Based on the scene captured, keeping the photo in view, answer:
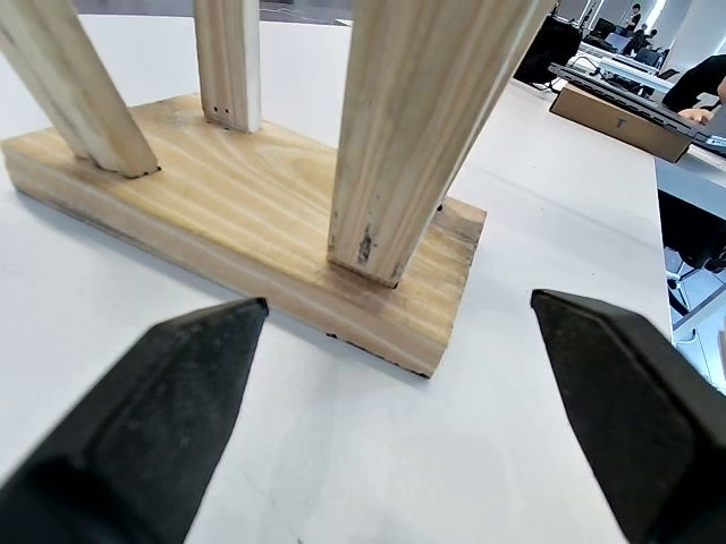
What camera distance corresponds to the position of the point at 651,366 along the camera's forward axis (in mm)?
56

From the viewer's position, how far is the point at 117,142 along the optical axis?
159mm

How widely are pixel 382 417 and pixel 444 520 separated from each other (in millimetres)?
41

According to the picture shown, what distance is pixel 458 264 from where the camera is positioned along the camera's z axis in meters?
0.185

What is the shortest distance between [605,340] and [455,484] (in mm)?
91

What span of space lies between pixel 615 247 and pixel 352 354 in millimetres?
268

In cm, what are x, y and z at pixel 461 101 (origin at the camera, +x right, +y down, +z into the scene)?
(2.2, -5.3, 9.7)

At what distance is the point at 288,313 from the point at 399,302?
0.176 ft

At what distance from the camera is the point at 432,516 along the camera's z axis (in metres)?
0.120

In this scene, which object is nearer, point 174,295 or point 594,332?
point 594,332

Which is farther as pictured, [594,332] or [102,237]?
[102,237]

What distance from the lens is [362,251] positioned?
0.480 feet

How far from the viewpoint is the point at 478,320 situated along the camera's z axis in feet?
0.645

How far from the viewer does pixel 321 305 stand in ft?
0.500

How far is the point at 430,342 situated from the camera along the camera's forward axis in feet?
0.476

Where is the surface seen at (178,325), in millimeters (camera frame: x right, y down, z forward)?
(-39, 7, 64)

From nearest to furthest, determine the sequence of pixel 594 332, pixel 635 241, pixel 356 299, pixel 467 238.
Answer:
pixel 594 332, pixel 356 299, pixel 467 238, pixel 635 241

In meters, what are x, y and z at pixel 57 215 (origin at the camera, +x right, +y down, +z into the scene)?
(-0.167, -0.038, 0.174)

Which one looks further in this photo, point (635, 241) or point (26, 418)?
point (635, 241)

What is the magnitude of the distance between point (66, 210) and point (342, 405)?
0.565ft

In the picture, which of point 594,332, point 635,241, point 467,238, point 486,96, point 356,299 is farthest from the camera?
point 635,241

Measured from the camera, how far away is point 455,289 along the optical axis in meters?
0.170
